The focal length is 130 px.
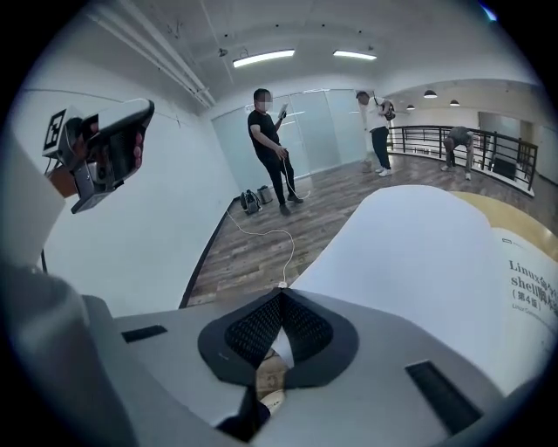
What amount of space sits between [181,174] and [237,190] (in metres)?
2.037

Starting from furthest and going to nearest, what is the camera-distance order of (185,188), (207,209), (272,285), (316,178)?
(316,178)
(207,209)
(185,188)
(272,285)

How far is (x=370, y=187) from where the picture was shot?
1.957m

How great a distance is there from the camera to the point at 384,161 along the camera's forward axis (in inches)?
81.56

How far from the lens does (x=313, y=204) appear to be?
205.3cm

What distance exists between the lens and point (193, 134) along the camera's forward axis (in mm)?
2141

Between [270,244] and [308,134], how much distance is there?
335.6 cm

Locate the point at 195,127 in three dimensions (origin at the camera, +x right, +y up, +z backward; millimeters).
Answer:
(-1897, 2177, -2257)

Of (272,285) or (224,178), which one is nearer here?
(272,285)

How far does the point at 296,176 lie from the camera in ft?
12.420

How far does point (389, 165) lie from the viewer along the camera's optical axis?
2083mm

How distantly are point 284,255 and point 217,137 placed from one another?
344.7cm

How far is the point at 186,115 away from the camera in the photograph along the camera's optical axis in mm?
1903

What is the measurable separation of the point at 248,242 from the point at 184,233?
2.768 ft

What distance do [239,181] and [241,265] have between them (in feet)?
9.239

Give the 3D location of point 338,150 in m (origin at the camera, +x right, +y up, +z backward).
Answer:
(1.792, 2.281, -3.587)

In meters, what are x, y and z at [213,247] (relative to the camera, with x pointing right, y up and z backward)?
(-1.051, -0.360, -1.914)

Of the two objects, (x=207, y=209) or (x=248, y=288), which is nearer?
(x=248, y=288)

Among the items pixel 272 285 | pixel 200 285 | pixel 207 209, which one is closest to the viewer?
pixel 272 285

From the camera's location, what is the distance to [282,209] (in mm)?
2275

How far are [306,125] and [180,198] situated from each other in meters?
3.530

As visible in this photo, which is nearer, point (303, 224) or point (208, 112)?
point (303, 224)

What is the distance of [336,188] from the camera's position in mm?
2353
